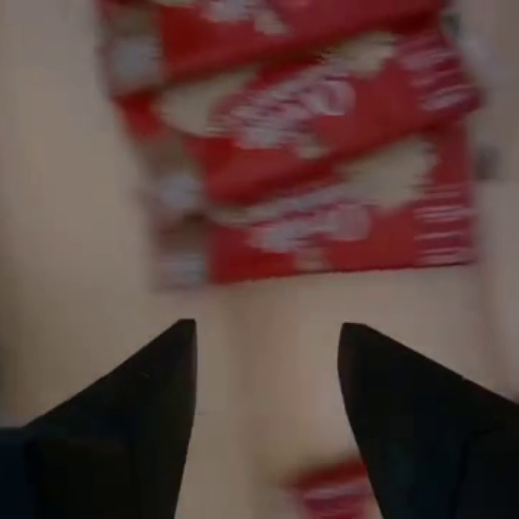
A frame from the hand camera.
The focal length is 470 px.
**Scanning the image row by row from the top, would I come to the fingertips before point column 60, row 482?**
yes

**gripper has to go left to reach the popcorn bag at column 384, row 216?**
no

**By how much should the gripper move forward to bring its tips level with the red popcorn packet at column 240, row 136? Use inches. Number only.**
4.6

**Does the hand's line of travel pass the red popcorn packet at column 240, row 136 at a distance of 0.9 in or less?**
no

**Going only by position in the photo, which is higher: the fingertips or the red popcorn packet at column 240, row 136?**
the red popcorn packet at column 240, row 136

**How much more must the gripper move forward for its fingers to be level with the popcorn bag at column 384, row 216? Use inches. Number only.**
4.5

